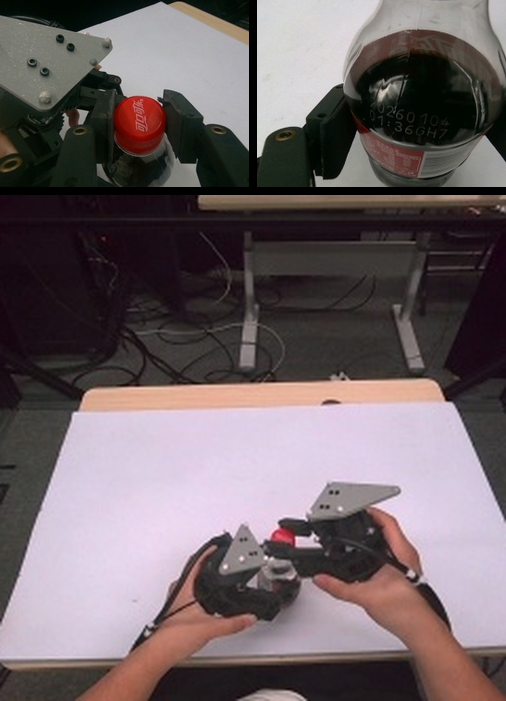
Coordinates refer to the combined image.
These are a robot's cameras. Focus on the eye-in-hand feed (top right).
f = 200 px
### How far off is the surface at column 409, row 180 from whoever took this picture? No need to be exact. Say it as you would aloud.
four inches

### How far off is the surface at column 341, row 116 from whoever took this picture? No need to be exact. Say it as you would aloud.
three inches

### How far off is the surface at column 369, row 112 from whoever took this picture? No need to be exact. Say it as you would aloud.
three inches

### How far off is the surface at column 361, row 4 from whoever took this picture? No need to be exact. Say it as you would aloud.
thirteen inches

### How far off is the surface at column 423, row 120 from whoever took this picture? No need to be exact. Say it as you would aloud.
three inches

